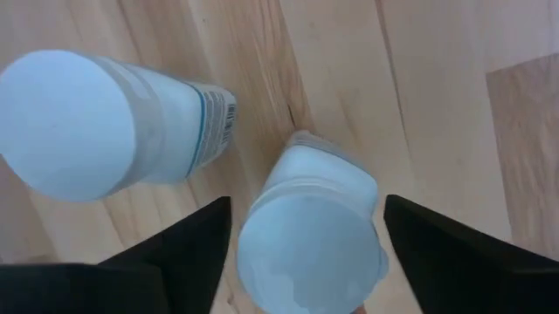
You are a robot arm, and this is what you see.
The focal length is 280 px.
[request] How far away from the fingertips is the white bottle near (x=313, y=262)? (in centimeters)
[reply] 3.8 centimeters
